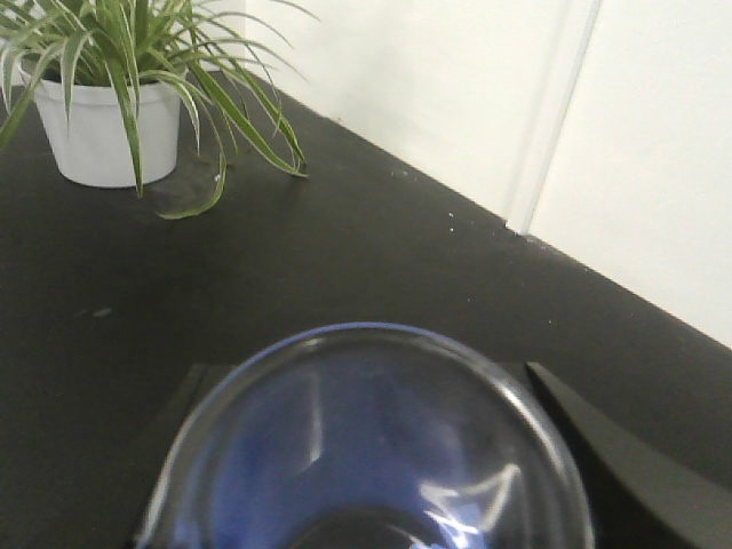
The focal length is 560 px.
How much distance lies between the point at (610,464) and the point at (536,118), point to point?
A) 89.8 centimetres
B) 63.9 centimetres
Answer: B
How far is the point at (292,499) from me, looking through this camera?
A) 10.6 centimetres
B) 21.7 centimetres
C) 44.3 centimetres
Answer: A
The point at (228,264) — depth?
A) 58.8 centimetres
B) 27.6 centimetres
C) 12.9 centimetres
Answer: A
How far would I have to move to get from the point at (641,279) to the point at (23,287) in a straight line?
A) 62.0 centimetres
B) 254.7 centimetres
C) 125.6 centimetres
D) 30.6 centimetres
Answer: A
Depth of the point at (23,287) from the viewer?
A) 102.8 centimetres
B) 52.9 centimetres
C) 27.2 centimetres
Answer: B
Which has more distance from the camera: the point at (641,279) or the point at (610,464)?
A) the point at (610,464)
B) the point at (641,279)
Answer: B
